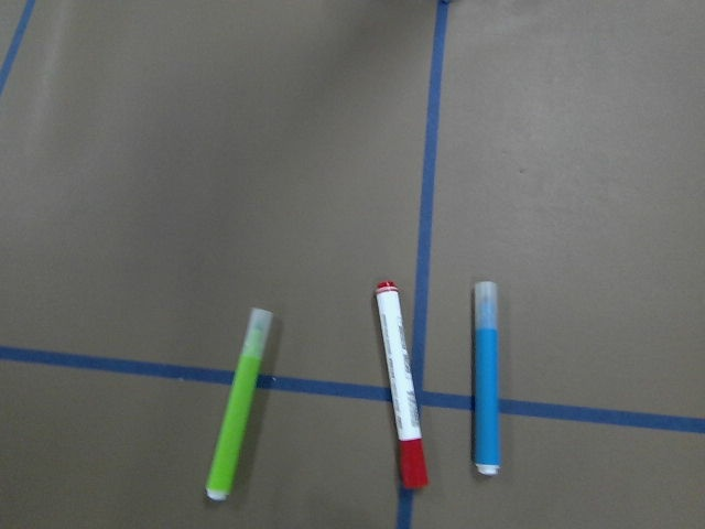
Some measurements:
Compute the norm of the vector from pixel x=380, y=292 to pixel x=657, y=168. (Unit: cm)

23.9 cm.

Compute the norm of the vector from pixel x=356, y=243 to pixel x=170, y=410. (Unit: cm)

17.7 cm.

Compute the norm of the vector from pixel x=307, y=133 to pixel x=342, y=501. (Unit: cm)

27.8 cm.

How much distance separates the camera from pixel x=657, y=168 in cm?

39.2 cm.

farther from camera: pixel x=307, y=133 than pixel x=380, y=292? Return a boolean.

True

